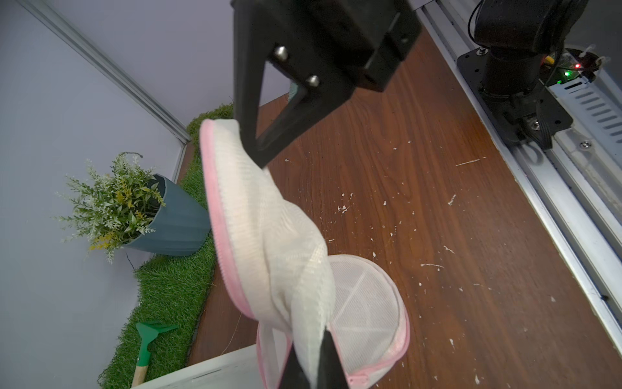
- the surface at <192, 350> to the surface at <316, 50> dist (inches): 18
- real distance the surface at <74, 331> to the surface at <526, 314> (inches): 27
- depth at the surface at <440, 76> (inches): 16
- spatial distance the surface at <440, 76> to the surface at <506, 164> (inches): 8
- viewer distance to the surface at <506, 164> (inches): 12
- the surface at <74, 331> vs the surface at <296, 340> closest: surface at <296, 340>
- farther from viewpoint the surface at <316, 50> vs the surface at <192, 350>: surface at <192, 350>
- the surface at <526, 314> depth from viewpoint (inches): 9
